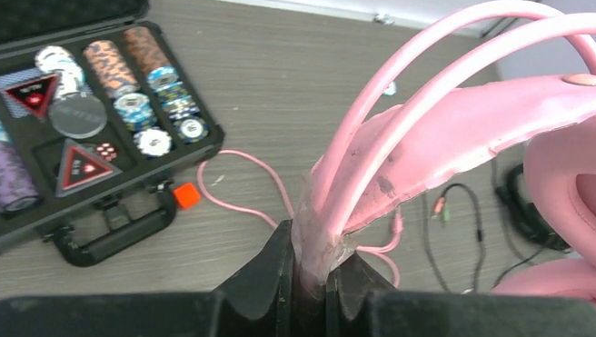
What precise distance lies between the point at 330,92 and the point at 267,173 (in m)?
0.203

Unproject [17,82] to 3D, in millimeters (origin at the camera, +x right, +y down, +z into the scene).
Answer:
(-327, -100, 474)

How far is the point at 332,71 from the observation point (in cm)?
72.0

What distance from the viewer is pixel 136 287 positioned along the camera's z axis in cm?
48.0

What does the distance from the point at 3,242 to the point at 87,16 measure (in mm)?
301

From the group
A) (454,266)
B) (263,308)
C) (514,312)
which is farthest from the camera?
(454,266)

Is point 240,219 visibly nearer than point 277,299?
No

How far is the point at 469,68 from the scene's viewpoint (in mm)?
96

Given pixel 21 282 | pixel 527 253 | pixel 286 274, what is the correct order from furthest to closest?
pixel 527 253
pixel 21 282
pixel 286 274

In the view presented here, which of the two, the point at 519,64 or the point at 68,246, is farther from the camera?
the point at 519,64

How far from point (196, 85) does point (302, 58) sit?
0.654ft

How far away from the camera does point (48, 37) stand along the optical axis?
0.504 meters

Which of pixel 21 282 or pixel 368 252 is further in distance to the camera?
pixel 368 252

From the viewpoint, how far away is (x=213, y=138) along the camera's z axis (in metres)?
0.535

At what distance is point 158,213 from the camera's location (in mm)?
498

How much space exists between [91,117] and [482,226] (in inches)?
25.73

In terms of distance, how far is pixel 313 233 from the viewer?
10.1cm

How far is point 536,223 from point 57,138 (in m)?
0.767

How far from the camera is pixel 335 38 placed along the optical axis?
29.71 inches

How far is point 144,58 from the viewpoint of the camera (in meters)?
0.528

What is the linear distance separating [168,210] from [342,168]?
1.432ft

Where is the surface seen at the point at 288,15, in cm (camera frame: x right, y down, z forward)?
(-1.7, -28.0, 73.4)

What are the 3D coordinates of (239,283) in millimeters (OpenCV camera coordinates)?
(-13, 26, 89)
